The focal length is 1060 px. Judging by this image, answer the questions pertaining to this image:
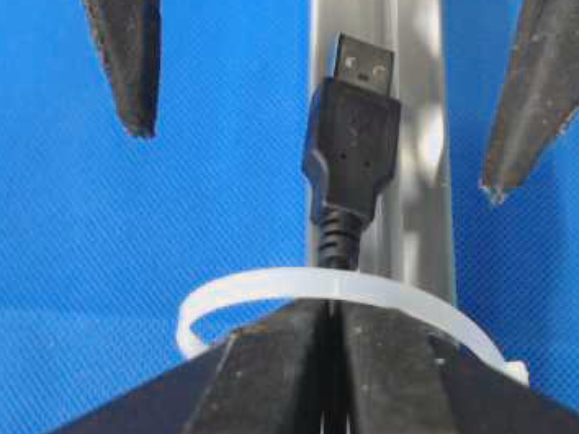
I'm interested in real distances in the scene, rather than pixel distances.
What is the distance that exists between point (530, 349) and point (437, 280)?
0.116 feet

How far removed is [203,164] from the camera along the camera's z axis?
0.848 feet

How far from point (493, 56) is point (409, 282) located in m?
0.09

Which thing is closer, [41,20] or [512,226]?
[512,226]

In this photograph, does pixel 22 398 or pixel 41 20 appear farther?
pixel 41 20

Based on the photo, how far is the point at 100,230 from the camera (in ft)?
0.82

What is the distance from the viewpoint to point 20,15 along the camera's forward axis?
0.929ft

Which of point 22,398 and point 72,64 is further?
point 72,64

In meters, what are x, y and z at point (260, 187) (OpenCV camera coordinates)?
(-0.007, -0.007, 0.255)

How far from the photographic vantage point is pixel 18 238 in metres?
0.25

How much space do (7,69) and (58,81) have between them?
0.045 feet

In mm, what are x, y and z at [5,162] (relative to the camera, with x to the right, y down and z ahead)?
(-68, -13, 260)

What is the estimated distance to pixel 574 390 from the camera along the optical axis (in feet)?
0.74

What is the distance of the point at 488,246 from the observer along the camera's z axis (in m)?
0.24

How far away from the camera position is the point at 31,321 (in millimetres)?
238

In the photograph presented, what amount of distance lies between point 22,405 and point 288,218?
0.07m

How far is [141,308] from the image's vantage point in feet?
0.79

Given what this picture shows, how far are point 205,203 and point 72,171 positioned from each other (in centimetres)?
3.3

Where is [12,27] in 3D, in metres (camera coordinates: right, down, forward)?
(-0.071, -0.049, 0.281)

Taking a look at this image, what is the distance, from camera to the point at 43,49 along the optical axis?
277 mm
